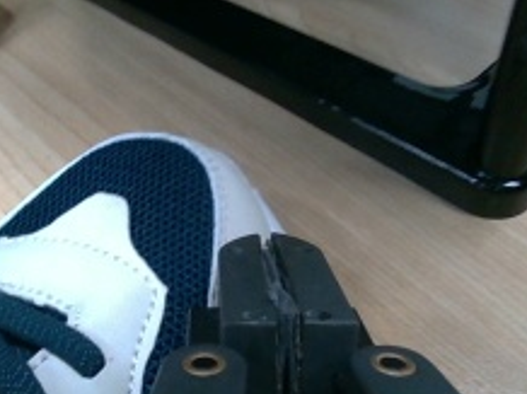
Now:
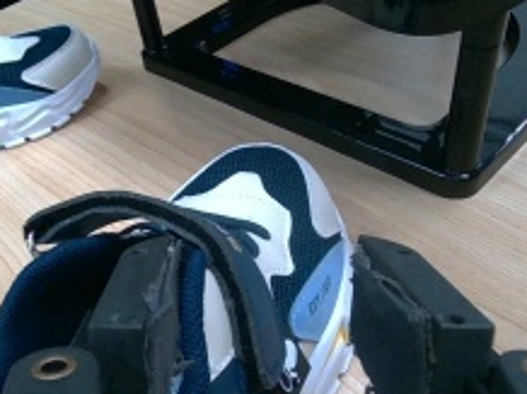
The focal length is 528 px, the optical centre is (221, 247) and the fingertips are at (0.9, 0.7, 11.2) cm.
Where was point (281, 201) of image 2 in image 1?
[155, 263]
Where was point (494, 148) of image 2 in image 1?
out of view
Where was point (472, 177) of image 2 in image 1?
[525, 186]
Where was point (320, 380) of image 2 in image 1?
out of view
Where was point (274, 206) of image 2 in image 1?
[138, 275]
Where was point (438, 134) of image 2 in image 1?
[473, 103]
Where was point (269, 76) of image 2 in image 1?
[229, 2]
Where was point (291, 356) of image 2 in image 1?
out of view
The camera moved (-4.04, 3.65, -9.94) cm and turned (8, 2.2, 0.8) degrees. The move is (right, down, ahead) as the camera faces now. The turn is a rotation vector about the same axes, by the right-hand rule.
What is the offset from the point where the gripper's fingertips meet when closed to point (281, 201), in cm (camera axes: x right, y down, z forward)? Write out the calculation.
In image 1: (155, 263)
Lens distortion: small
Corrected for the turn = (155, 263) rotated by (-8, -2.2, -0.8) degrees = (134, 339)
Disparity in x = 134 − 281 = -147 px
Pixels from centre = 134 − 221 = -87 px
Depth = (focal length × move right − pixels from centre × move ahead) ÷ disparity = (528 × (-4.04) − (-87) × (-9.94)) ÷ (-147) = (-2133.12 − 864.78) ÷ (-147) = -2997.9 ÷ (-147) = 20.4 cm
Right of the camera = (x − centre x) × depth ÷ focal length = (281 − 221) × 20.4 ÷ 528 = 2.3 cm
Down from the camera = (y − centre y) × depth ÷ focal length = (201 − 247) × 20.4 ÷ 528 = -1.8 cm
Offset = (right, down, depth) − fingertips = (2.3, -1.8, 20.4) − (0.9, 0.7, 11.2) = (1.4, -2.5, 9.2) cm
Between the fingers? no
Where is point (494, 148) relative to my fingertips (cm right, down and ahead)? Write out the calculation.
In image 1: out of view, so can't triangulate
Estimated depth ≈ 26.1 cm
Right of the camera = (x − centre x) × depth ÷ focal length = (494 − 221) × 26.1 ÷ 528 = 13.5 cm
Down from the camera = (y − centre y) × depth ÷ focal length = (148 − 247) × 26.1 ÷ 528 = -4.9 cm
Offset = (right, down, depth) − fingertips = (13.5, -4.9, 26.1) − (0.9, 0.7, 11.2) = (12.6, -5.6, 14.9) cm
Between the fingers? no
